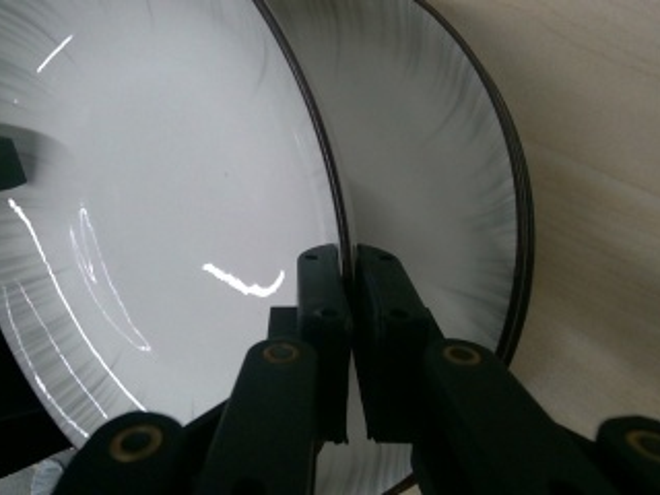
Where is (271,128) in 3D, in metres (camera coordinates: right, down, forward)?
(-0.017, -0.033, 0.124)

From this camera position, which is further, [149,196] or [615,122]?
[149,196]

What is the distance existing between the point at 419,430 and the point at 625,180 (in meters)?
0.10

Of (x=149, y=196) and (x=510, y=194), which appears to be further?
(x=149, y=196)

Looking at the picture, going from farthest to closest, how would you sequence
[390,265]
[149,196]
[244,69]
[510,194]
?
[149,196] → [510,194] → [244,69] → [390,265]

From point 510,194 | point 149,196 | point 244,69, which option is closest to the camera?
point 244,69

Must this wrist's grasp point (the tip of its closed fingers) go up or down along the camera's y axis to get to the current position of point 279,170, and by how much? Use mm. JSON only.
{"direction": "up", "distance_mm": 28}

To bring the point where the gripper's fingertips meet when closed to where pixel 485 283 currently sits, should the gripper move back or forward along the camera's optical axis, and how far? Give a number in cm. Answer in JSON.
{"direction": "forward", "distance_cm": 3.1}

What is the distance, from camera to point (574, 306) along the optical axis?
132 mm

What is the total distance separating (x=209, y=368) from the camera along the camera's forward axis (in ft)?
0.55

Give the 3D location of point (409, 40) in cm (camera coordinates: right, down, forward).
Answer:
(2.7, -7.1, 15.5)

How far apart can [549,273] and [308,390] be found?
0.335 feet

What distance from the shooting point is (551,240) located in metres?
0.14

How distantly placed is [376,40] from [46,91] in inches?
4.96

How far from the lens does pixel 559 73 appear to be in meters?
0.14

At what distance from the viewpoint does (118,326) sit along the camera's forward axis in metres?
0.19

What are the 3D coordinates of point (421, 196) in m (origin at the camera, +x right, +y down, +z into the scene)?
(0.031, -0.017, 0.154)

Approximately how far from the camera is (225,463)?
48mm

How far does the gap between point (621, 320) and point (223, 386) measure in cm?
12.9

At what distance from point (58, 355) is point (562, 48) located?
22.6 centimetres

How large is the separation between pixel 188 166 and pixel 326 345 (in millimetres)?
107

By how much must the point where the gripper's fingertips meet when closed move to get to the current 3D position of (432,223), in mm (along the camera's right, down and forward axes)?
(33, -14, 40)

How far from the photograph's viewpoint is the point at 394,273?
8.9cm

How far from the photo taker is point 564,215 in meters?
0.13

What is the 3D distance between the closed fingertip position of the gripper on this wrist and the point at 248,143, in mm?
49

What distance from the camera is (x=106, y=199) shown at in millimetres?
179

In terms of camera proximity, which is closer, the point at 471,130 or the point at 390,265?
the point at 390,265
